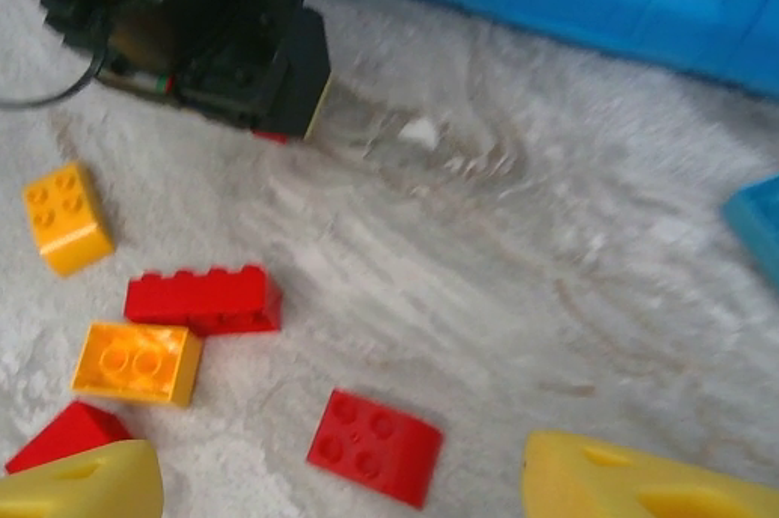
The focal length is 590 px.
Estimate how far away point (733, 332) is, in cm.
24.4
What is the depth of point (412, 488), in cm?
22.6
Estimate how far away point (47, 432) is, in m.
0.24
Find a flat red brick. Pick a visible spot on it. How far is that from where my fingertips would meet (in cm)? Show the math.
Where the fingertips would meet: pixel (340, 464), depth ≈ 9.3 cm
Flat red brick: pixel (372, 446), depth ≈ 22.9 cm
Ahead = object depth - fingertip depth = 22.9 - 9.3 = 13.6 cm
Right of the fingertips ≈ 1.4 cm
Down from the fingertips ≈ 4.4 cm
Distance = sqrt(ahead^2 + right^2 + down^2) = sqrt(13.6^2 + 1.4^2 + 4.4^2) = 14.4 cm
